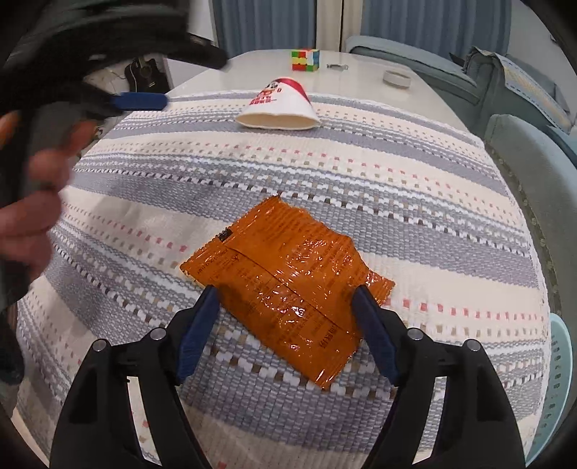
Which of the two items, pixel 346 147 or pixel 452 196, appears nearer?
pixel 452 196

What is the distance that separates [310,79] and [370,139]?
263 mm

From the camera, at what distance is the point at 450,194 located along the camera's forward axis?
0.562 feet

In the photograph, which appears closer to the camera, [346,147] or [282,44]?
[346,147]

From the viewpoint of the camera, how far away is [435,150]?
21.8 centimetres

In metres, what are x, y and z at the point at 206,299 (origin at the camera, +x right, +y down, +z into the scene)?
(-0.039, 0.030, 0.097)

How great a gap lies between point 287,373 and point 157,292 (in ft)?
0.32

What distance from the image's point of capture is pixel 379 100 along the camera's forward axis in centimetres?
31.0

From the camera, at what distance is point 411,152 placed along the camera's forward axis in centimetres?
21.0

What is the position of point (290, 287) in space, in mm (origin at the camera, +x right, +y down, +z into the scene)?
(1, 29, 120)

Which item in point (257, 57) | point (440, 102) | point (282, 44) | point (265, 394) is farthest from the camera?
point (282, 44)

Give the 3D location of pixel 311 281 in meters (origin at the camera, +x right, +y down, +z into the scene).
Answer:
(0.012, 0.026, 0.122)

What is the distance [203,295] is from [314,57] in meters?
0.55

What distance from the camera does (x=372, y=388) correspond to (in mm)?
91

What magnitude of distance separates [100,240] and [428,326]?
26.8 centimetres

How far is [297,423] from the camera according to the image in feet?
0.27

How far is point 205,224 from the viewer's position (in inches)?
6.20

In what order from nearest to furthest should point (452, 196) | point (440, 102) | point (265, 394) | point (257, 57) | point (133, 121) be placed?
point (265, 394) < point (452, 196) < point (133, 121) < point (440, 102) < point (257, 57)

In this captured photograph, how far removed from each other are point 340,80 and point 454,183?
0.34 meters

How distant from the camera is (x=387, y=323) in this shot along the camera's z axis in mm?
81

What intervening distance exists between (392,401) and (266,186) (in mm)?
175

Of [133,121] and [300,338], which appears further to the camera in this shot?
[133,121]

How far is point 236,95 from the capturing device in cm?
32.4
